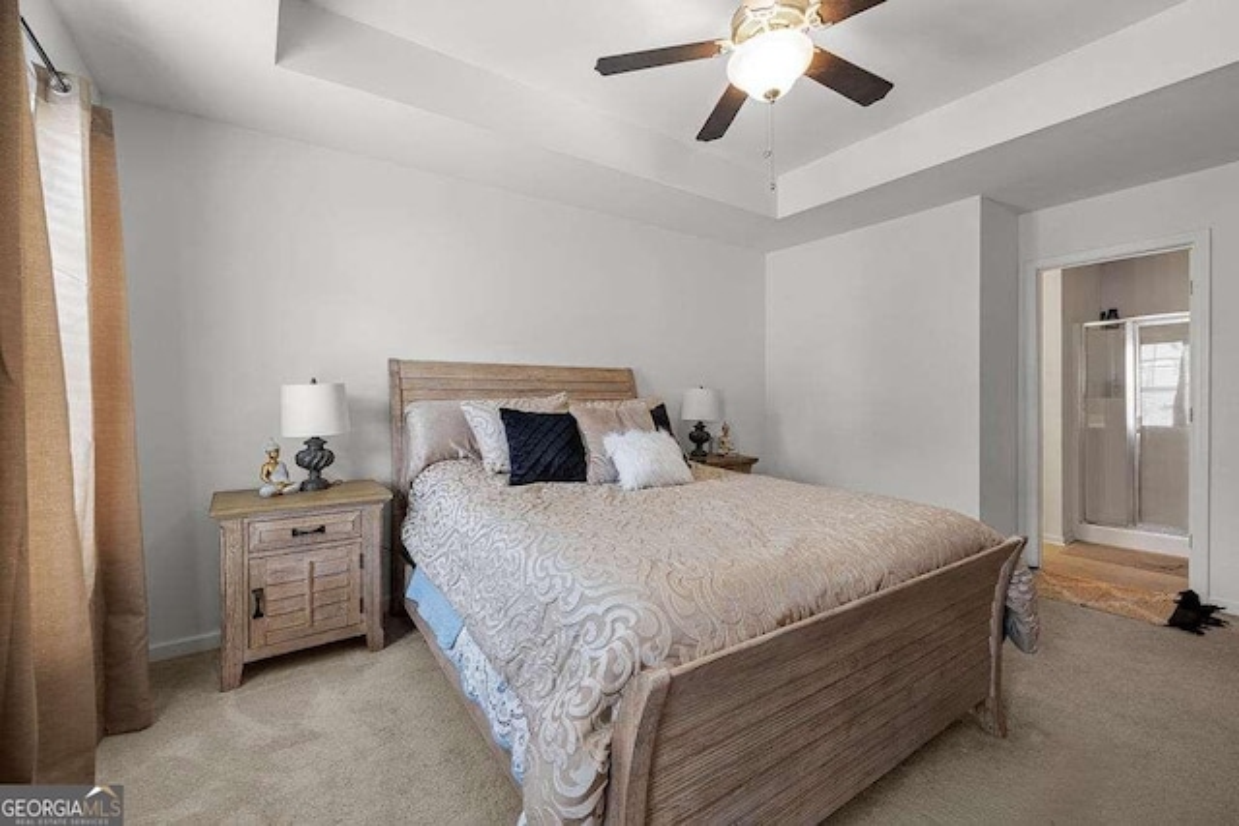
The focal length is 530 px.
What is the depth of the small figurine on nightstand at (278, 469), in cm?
251.0
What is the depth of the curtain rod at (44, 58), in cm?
164.2
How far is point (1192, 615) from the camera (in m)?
2.881
